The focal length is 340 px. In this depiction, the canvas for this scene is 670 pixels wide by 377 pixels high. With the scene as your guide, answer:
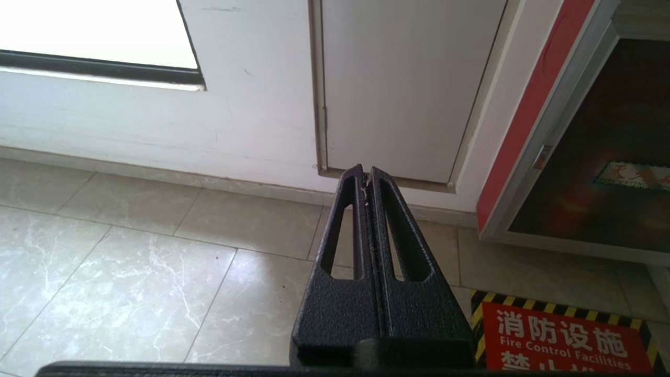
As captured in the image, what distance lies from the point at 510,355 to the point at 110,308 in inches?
54.63

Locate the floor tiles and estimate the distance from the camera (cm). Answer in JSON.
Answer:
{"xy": [130, 273], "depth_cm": 130.8}

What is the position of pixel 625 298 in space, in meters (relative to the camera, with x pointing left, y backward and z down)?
(-1.048, -1.233, 0.383)

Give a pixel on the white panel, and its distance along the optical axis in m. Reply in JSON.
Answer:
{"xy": [398, 78], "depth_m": 1.081}

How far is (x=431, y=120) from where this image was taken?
1.169 meters

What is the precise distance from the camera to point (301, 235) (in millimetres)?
1422

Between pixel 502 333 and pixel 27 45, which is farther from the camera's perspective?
pixel 27 45

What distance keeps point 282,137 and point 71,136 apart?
1.040 m

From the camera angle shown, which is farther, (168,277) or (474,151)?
(168,277)

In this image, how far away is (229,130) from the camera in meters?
1.333

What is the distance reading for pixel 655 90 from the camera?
761 mm

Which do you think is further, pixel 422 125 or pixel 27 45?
pixel 27 45

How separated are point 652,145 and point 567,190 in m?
0.219

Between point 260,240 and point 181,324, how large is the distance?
41.8cm

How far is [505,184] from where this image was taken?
1046mm

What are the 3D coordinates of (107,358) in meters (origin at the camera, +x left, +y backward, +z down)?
(0.761, -1.116, 0.546)

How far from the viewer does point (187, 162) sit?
1.516m

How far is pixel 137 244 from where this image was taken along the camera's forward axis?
139.6cm

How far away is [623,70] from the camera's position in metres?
0.742
